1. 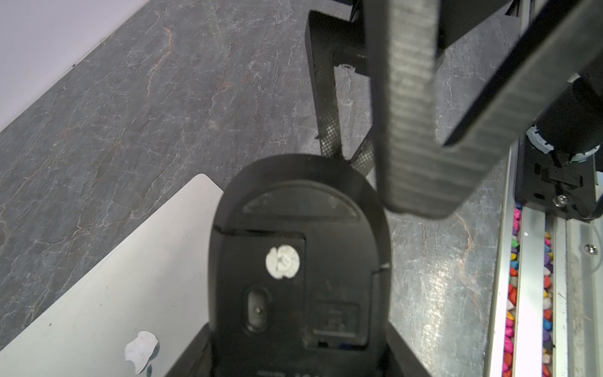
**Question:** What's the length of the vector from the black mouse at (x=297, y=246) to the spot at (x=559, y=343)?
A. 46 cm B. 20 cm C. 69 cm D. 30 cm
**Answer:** D

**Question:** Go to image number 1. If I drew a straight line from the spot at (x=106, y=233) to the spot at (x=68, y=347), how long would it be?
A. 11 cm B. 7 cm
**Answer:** A

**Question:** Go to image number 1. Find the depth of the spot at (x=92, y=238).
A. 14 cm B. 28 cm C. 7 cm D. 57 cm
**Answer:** B

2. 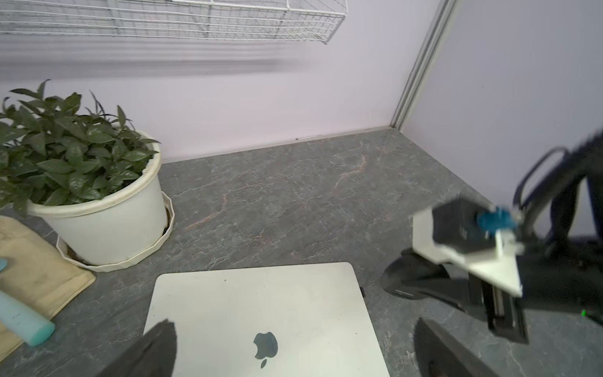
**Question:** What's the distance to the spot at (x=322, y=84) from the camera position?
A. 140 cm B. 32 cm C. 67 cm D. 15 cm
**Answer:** C

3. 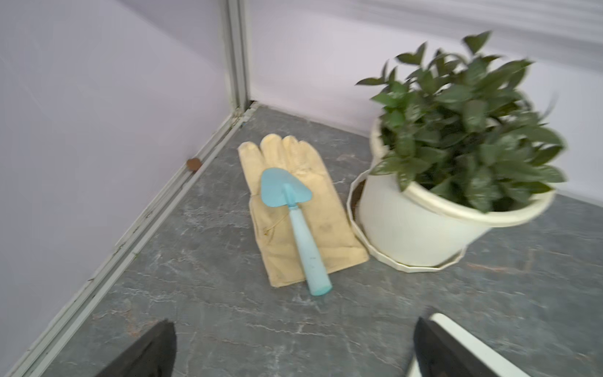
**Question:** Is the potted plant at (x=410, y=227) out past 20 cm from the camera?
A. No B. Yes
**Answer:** B

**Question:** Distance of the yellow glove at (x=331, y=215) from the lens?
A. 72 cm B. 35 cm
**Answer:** B

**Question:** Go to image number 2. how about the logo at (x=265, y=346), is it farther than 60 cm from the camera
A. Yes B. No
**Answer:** B

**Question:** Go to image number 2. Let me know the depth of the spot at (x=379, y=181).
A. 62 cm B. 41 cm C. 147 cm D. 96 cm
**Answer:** A

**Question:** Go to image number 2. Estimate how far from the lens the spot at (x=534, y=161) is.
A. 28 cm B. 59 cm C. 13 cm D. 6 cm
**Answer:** B

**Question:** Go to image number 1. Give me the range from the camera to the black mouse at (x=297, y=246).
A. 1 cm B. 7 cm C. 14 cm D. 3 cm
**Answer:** B

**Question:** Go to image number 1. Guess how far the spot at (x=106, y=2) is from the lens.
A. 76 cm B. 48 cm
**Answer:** B

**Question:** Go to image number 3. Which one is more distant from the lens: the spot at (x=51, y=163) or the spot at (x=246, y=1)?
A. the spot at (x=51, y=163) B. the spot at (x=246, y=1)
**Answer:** B

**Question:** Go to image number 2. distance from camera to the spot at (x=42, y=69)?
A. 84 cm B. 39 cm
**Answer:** B

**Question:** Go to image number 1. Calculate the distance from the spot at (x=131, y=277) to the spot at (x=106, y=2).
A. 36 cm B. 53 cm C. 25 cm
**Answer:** B

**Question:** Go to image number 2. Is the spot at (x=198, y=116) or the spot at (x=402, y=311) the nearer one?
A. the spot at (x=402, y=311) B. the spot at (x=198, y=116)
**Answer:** A

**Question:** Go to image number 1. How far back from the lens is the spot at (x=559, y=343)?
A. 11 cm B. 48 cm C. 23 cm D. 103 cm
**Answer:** C

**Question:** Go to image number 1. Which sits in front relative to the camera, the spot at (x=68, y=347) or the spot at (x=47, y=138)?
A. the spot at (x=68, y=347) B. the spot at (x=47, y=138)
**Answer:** A

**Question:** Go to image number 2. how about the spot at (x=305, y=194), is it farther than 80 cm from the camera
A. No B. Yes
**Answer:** A

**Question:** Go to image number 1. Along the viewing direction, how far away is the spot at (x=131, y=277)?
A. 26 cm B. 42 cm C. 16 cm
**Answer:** A

